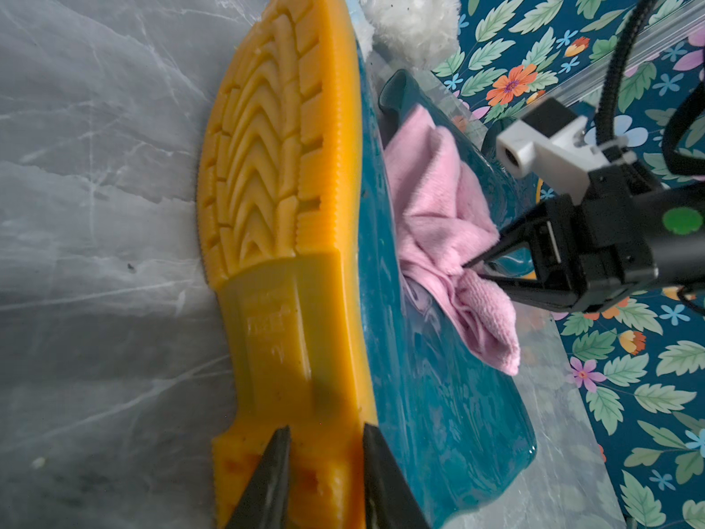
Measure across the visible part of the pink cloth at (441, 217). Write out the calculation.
Physical size ≈ 17.1 cm
Edges: (418, 106), (470, 350)
Apparent size = sqrt((470 - 418)^2 + (350 - 106)^2) = 249 px
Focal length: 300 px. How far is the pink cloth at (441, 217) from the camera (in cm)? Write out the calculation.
Depth = focal length * physical size / apparent size = 300 * 17.1 / 249 = 20.6 cm
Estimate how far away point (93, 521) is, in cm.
8.2
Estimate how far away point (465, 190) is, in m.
0.242
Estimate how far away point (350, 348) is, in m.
0.087
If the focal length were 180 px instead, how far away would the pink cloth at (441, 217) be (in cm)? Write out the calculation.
Depth = focal length * physical size / apparent size = 180 * 17.1 / 249 = 12.4 cm
